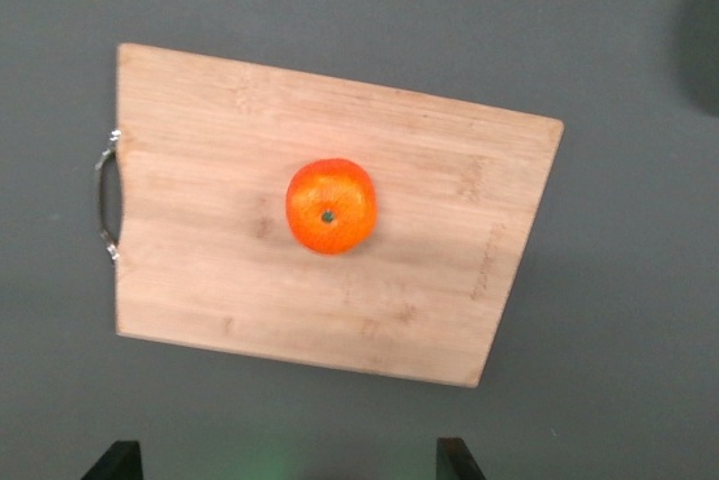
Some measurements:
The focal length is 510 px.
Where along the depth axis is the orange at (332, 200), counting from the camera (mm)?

Approx. 342 millimetres

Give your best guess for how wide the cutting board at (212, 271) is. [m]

Approx. 0.325 metres

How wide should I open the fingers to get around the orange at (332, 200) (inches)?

Approx. 2.5 inches

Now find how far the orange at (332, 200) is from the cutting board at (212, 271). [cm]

Approx. 13.6 centimetres

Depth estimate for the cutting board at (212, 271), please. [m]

Approx. 0.423 metres

